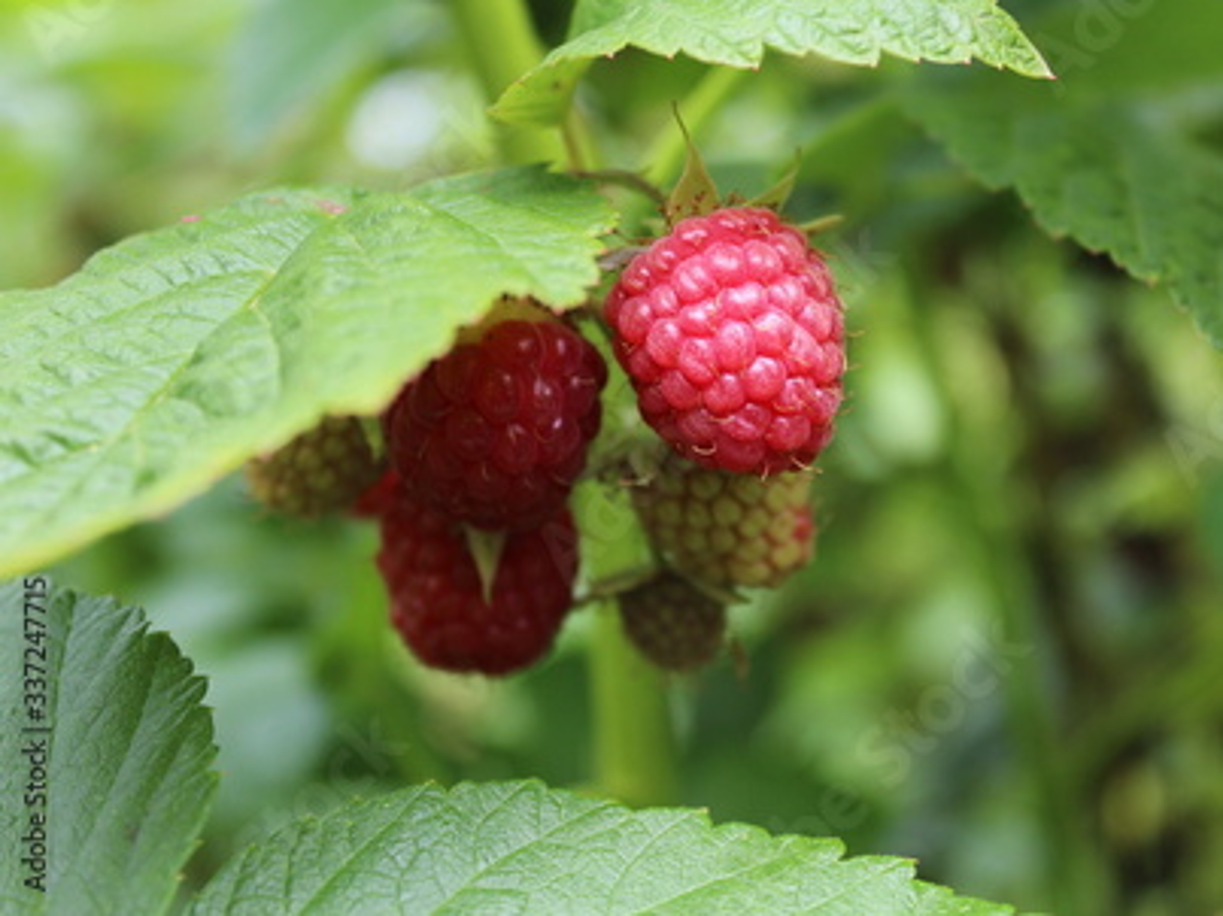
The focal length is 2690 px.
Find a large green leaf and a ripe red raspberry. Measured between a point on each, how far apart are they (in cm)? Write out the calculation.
Large green leaf: at (556, 862), depth: about 20.3 cm
Ripe red raspberry: at (732, 341), depth: about 20.8 cm
Gap across the image: about 4.2 cm
Depth gap = 20.8 - 20.3 = 0.5 cm
Distance = sqrt(gap across the image^2 + depth gap^2) = sqrt(4.2^2 + 0.5^2) = 4.2 cm
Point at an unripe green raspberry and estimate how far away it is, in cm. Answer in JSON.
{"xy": [726, 523], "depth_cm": 22.7}
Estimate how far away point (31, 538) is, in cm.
17.7
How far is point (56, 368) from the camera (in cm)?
19.2
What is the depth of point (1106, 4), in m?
0.330
